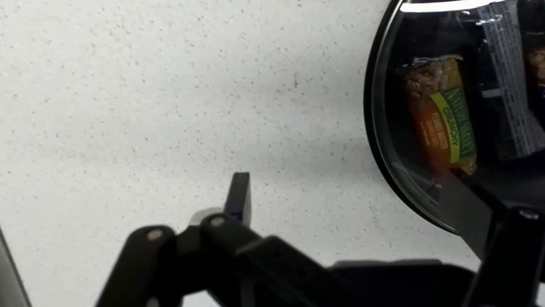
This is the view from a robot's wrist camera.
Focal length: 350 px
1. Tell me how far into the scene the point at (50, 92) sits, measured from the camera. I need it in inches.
That's 13.8 in.
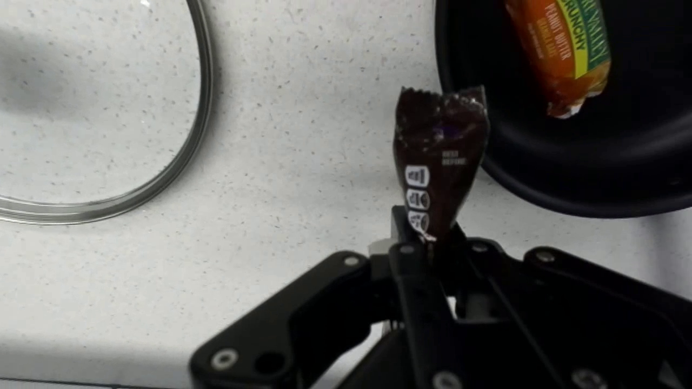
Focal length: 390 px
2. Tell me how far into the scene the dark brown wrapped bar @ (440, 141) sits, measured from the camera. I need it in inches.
That's 5.0 in.
